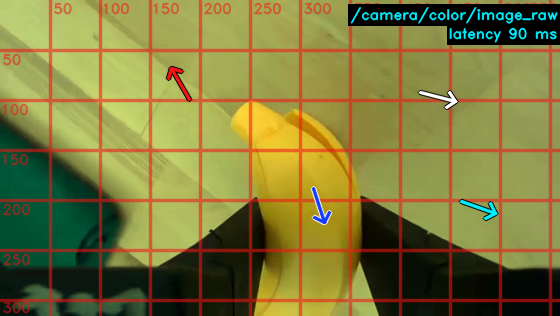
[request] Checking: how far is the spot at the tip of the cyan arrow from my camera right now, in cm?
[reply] 13.2 cm
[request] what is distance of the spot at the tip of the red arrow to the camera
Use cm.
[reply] 14.2 cm
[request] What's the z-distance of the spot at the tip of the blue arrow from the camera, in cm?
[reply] 8.2 cm
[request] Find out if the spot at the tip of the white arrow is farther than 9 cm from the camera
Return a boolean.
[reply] True
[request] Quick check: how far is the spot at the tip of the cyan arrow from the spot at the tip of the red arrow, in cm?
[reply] 17.2 cm
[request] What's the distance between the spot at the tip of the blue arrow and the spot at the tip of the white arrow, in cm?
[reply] 8.2 cm
